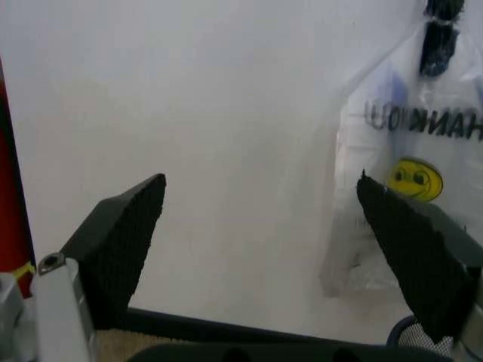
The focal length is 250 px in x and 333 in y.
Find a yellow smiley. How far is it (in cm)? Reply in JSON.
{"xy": [415, 179], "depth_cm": 43.7}
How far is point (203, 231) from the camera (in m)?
0.51
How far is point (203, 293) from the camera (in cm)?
54.0
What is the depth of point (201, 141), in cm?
46.7
